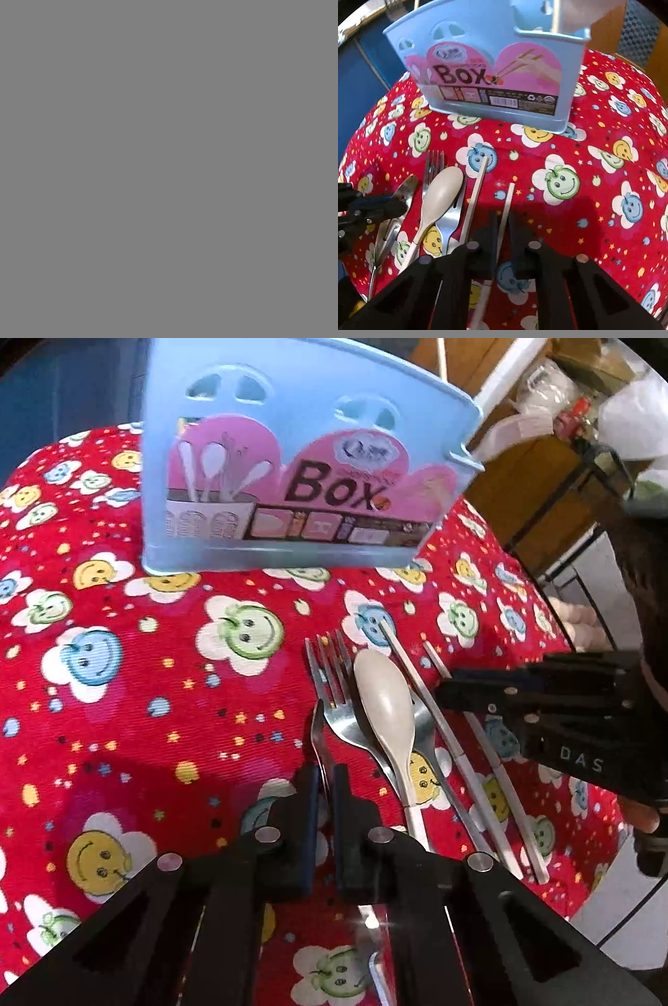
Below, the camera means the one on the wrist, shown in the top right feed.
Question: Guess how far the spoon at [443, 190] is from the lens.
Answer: Around 12.5 cm.

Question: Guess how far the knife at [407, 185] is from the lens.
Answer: Around 13.5 cm.

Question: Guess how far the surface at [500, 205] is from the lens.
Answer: Around 12.5 cm.

